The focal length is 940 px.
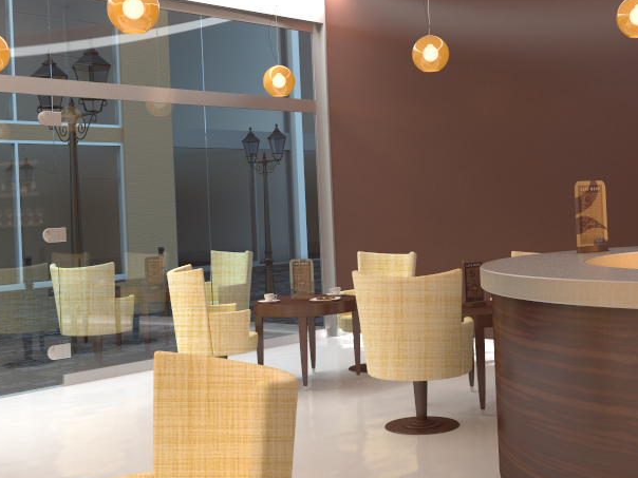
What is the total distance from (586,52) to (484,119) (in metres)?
1.31

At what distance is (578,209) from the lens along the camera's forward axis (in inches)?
208

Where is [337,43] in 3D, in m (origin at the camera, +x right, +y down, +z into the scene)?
(0.20, -2.16, 10.27)

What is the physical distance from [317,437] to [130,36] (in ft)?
14.9

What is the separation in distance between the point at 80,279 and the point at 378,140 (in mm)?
3435

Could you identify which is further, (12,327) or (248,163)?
(248,163)

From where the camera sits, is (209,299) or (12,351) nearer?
(12,351)

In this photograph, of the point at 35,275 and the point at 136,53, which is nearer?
the point at 35,275

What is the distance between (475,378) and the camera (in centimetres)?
757

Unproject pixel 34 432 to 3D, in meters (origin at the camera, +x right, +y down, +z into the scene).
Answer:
(-1.91, 1.30, 6.50)

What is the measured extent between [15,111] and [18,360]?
81.2 inches

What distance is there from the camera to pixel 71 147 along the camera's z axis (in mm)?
8273

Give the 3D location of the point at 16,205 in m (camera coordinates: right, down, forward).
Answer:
(-2.50, -0.28, 7.92)

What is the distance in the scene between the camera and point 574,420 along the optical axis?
370 centimetres

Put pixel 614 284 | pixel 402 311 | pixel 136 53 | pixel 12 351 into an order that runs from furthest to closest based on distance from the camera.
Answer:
pixel 136 53 → pixel 12 351 → pixel 402 311 → pixel 614 284

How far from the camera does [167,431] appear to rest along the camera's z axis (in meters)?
2.75

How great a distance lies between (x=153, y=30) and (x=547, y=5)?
3.67 meters

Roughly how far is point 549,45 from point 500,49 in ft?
1.91

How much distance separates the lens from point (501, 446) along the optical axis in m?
4.44

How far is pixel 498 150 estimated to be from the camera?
8782 millimetres

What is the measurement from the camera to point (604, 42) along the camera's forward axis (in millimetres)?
7737

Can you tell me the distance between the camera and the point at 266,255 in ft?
32.4

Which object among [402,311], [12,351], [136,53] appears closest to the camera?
[402,311]
